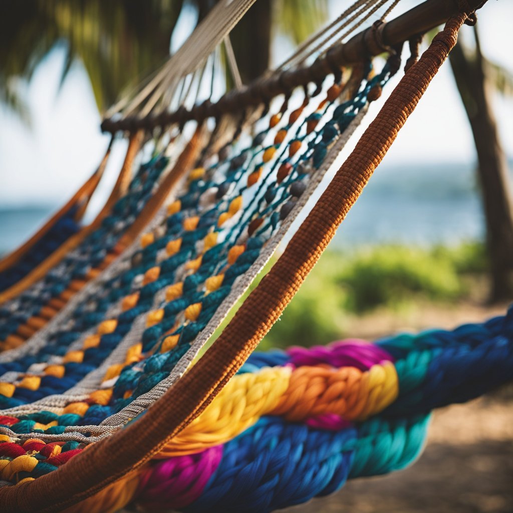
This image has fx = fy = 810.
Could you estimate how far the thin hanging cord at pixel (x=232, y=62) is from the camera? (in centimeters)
191.0 cm
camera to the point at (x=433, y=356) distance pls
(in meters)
1.601 m
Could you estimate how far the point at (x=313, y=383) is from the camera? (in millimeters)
1556 mm
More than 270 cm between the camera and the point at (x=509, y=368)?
No
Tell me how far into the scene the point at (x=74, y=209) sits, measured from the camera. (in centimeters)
217.8 cm
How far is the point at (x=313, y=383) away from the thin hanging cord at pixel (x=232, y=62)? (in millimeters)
801 mm
